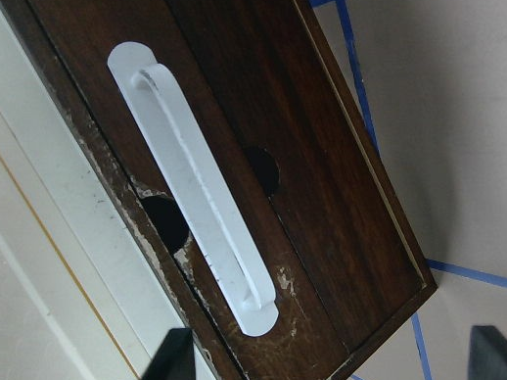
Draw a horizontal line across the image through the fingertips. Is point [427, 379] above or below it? below
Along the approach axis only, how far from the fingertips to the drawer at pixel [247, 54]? 19.6cm
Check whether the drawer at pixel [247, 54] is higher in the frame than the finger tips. yes
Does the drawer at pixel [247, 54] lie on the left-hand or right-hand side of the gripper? left
